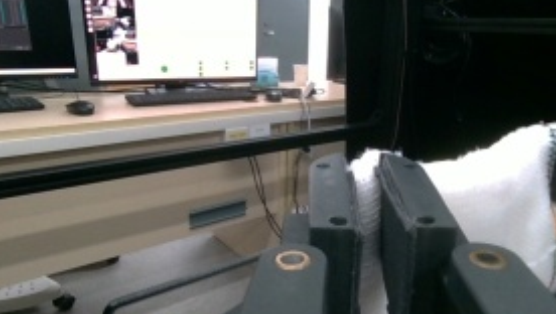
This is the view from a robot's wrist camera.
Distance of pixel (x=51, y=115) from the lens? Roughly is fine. Approx. 4 ft
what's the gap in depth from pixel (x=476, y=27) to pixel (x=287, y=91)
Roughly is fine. Approx. 2 ft
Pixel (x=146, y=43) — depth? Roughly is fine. Approx. 5 ft
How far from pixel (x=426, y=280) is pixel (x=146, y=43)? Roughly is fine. Approx. 5 ft
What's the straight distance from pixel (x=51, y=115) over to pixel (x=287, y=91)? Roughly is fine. Approx. 3 ft
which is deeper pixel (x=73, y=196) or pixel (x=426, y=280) Pixel (x=73, y=196)
